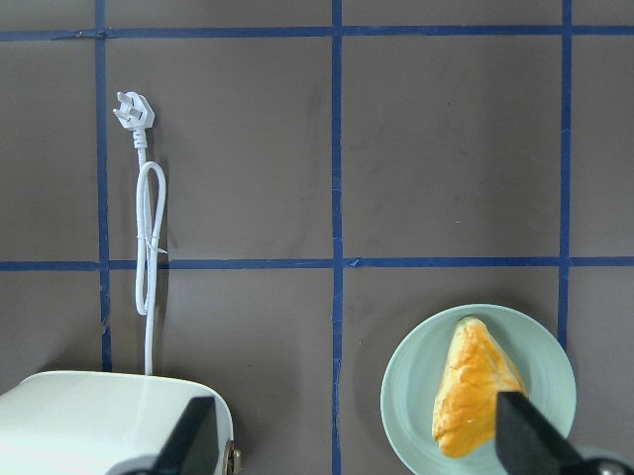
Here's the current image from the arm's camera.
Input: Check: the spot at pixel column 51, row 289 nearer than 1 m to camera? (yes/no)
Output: yes
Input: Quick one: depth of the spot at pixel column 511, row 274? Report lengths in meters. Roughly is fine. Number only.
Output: 0.48
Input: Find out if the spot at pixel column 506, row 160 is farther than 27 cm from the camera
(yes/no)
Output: yes
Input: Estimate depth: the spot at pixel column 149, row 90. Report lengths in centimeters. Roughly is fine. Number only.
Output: 47
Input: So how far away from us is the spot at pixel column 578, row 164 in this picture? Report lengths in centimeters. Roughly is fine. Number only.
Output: 47
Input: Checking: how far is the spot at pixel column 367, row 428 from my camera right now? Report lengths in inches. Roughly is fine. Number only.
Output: 19
